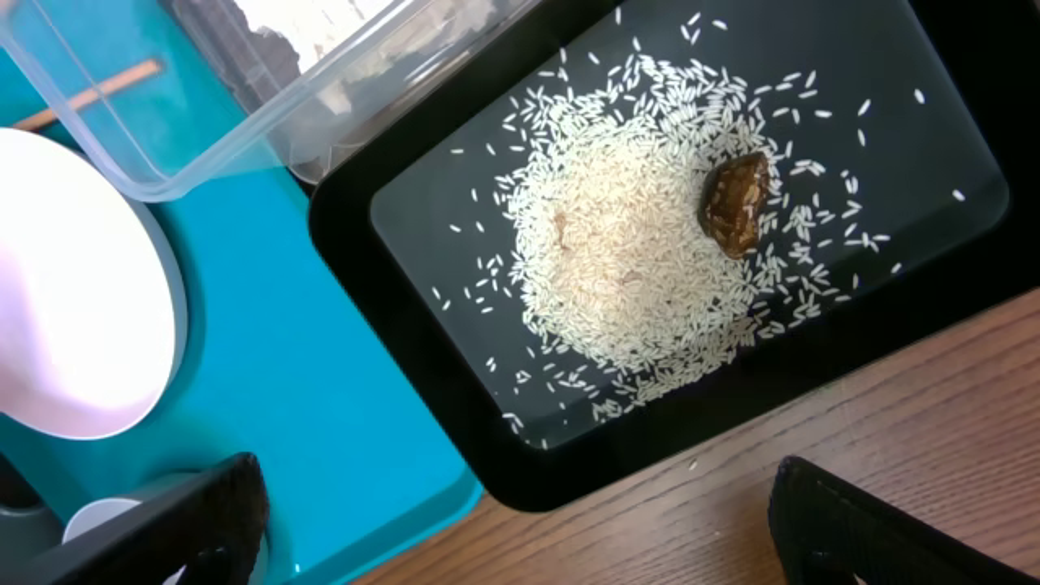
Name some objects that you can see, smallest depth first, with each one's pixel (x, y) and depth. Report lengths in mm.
- black tray: [988, 54]; 197 mm
- black tray: [879, 132]; 216 mm
- wooden stick: [147, 69]; 220 mm
- clear plastic container: [166, 98]; 224 mm
- white rice pile: [615, 262]; 250 mm
- blue tray: [280, 366]; 309 mm
- white round plate: [93, 312]; 324 mm

